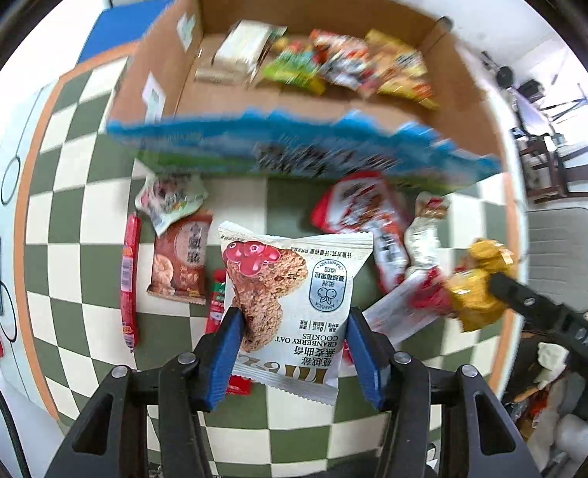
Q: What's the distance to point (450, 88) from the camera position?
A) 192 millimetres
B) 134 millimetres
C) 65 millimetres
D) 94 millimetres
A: A
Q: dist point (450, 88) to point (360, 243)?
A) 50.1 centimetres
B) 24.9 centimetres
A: B
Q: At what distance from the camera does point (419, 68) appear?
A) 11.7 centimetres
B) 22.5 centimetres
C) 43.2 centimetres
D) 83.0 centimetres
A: B
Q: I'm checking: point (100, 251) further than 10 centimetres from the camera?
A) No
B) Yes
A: B
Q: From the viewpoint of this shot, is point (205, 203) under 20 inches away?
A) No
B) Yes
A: B
